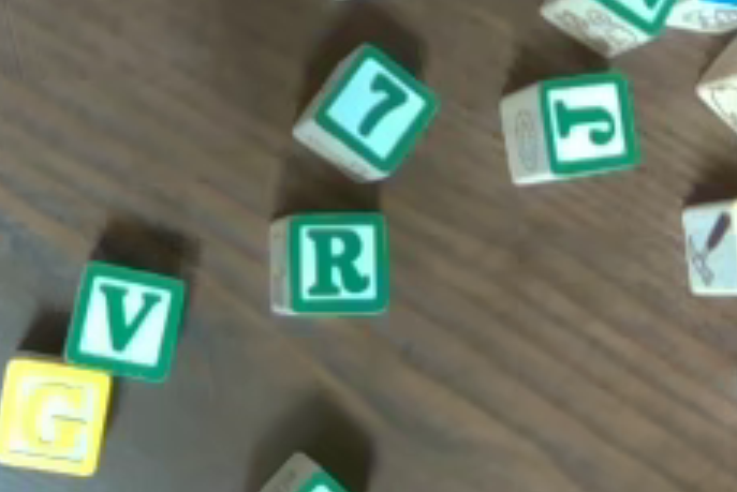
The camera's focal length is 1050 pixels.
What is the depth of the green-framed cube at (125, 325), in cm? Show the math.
Actual size ≈ 3.1 cm
Opposite edges: (115, 375), (137, 271)
Size in pixels = √((137 - 115)² + (375 - 271)²) = 106 px
Depth = focal length · actual size / size in pixels = 1050 · 3.1 / 106 = 30.7 cm
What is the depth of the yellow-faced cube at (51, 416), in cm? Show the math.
Actual size ≈ 3.1 cm
Opposite edges: (41, 471), (62, 364)
Size in pixels = √((62 - 41)² + (471 - 364)²) = 109 px
Depth = focal length · actual size / size in pixels = 1050 · 3.1 / 109 = 29.9 cm
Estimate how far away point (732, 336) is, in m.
0.361
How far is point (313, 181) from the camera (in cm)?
34.4
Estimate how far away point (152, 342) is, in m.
0.305
